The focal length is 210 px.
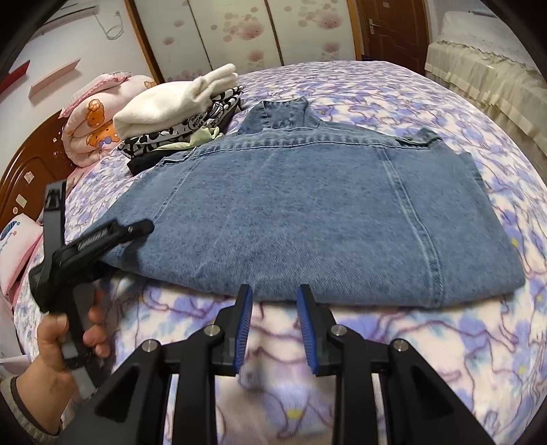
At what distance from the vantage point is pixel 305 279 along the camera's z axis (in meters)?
0.156

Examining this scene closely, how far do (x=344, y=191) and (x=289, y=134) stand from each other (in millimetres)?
159

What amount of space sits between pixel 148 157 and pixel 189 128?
5.10 inches

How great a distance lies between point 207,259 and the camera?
18.0cm

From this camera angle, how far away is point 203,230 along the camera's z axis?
0.205m

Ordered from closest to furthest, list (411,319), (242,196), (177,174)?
1. (411,319)
2. (242,196)
3. (177,174)

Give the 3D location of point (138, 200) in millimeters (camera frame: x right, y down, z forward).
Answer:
(-219, -58, 284)

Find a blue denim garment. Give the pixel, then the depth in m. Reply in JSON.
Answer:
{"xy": [308, 212], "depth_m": 0.204}

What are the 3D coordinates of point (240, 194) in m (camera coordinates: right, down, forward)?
(-0.038, -0.047, 0.235)

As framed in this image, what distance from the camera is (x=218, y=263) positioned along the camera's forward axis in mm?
176

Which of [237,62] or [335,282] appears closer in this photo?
[335,282]

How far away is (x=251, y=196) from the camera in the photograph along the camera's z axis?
0.758 ft

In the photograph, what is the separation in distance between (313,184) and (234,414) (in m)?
0.232

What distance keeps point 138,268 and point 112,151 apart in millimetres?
789

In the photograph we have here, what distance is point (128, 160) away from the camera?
52.4cm

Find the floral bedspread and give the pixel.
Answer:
(444, 342)

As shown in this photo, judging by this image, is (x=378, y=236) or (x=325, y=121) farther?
(x=325, y=121)

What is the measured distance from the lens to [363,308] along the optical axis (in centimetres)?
14.4

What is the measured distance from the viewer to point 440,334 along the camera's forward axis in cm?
11.1
